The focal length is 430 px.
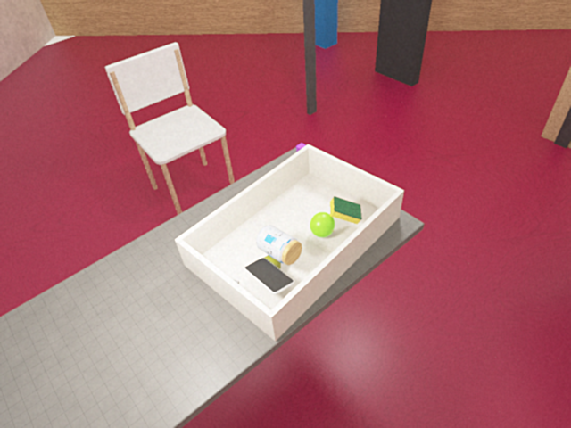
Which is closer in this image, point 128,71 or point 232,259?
point 232,259

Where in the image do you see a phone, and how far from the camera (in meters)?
(268, 275), 1.176 meters

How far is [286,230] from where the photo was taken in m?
1.416

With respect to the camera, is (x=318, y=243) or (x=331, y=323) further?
(x=331, y=323)

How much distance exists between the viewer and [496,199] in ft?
8.336

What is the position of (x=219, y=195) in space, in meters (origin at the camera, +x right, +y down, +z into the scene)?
(-0.241, -0.067, 1.566)

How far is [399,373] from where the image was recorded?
183.7 cm

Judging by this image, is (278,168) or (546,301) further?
(546,301)

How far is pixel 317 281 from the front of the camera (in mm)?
1162

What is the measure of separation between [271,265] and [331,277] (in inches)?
6.93

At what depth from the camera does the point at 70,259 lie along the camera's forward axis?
2.430 metres

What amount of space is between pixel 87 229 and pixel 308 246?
5.827ft

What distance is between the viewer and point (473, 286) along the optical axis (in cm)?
212.0

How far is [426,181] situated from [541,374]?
1274 mm

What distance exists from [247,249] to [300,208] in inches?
9.78

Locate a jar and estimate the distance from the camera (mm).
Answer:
[278,244], 1199 mm

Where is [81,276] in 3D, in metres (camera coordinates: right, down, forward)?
(-0.641, 0.198, 1.339)

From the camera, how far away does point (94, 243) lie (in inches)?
98.67

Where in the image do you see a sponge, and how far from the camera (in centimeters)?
(345,209), 134.4 centimeters

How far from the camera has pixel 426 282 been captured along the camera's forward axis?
2.158m
